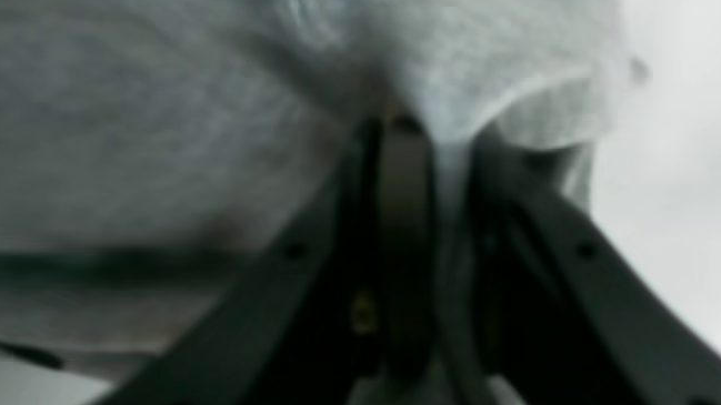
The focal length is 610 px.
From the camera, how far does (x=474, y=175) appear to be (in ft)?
0.340

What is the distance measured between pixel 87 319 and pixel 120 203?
0.029m

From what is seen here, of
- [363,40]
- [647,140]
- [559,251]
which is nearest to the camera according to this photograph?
[559,251]

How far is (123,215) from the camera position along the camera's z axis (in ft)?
0.464

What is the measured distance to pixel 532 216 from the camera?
0.289 ft

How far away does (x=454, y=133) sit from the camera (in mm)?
107

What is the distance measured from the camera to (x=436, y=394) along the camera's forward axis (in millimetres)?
106

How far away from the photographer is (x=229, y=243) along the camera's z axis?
0.468 ft

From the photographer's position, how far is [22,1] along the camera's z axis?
0.476 feet

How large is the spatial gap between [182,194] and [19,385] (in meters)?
0.088

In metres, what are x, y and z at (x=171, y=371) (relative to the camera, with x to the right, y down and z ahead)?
(-0.019, 0.017, 0.066)

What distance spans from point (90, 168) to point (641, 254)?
0.151m

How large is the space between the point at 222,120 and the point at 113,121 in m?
0.024

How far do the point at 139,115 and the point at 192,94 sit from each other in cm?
1.3

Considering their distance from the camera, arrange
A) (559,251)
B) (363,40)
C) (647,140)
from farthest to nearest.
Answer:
(647,140)
(363,40)
(559,251)

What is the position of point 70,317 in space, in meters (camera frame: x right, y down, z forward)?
(-0.065, 0.026, 0.148)

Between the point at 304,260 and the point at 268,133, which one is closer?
the point at 304,260

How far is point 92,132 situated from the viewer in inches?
5.62

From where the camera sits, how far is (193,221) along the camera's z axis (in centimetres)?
14.1

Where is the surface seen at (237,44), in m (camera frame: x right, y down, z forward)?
(-0.027, -0.035, 0.139)

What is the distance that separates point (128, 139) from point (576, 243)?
0.102 meters

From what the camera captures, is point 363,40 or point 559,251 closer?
point 559,251
